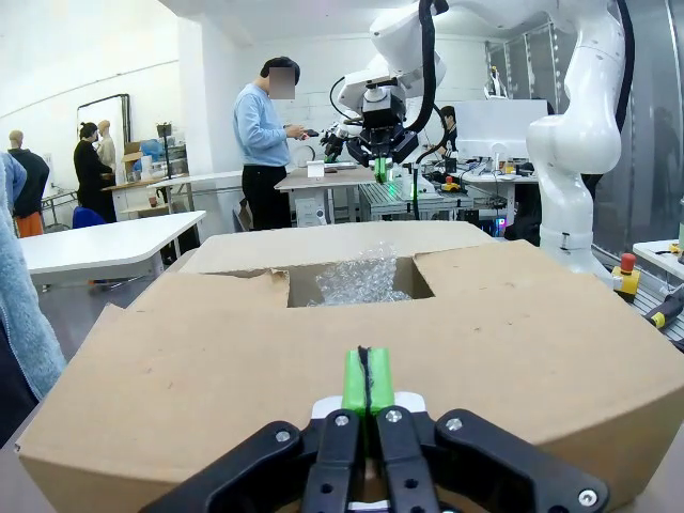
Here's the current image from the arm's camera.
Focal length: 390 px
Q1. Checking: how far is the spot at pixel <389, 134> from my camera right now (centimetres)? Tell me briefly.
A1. Close to 63 cm.

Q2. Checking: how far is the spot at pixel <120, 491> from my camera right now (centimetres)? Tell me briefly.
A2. Close to 12 cm.

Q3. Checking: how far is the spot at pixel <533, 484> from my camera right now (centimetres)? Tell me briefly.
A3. Close to 7 cm.

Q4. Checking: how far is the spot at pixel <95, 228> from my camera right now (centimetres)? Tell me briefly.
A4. Close to 133 cm.

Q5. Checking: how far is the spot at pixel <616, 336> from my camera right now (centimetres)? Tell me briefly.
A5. Close to 18 cm.

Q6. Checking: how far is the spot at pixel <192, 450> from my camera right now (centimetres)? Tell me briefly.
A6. Close to 12 cm.

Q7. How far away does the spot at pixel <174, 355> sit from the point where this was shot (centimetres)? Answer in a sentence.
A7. I'd estimate 17 cm.

